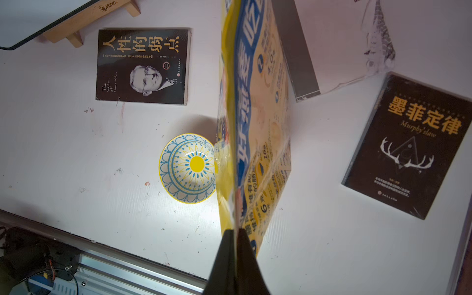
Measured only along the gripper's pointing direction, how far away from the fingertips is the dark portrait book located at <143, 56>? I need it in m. ~0.333 m
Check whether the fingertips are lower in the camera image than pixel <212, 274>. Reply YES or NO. NO
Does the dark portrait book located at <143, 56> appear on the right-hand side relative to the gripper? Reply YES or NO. NO
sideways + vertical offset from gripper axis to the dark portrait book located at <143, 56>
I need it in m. left by 0.197 m and up by 0.086 m
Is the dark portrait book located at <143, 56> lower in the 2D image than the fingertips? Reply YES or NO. NO
